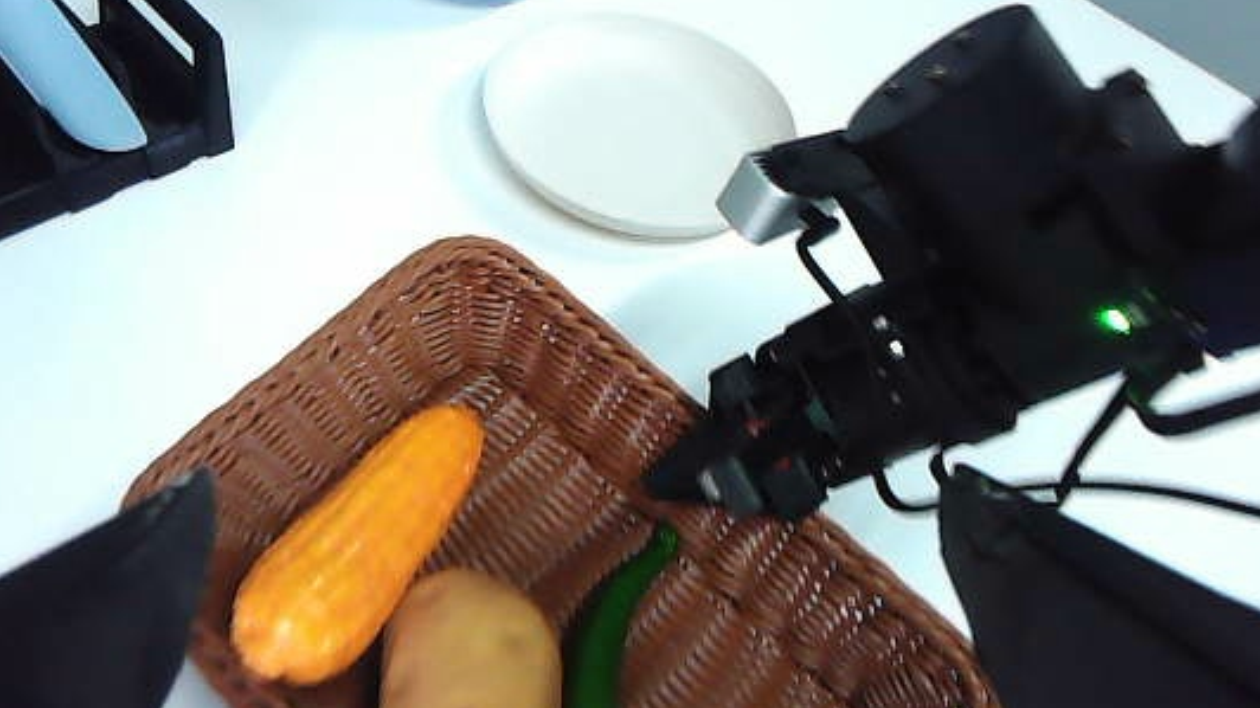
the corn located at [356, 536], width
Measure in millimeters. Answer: Approx. 48 mm.
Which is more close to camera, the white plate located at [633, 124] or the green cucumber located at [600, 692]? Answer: The green cucumber.
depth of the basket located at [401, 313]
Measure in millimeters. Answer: Approx. 474 mm.
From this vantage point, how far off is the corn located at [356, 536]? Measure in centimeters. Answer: Approx. 41.0 cm.
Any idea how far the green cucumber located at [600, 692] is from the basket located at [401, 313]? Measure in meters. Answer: Approx. 0.179 m.
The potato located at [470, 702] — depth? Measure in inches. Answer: Approx. 14.7 in.
